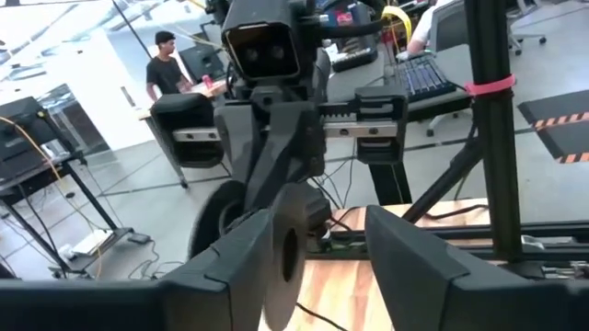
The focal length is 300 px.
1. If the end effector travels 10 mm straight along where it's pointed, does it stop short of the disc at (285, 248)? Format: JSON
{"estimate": true}
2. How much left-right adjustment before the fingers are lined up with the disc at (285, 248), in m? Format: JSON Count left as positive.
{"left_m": 0.015}
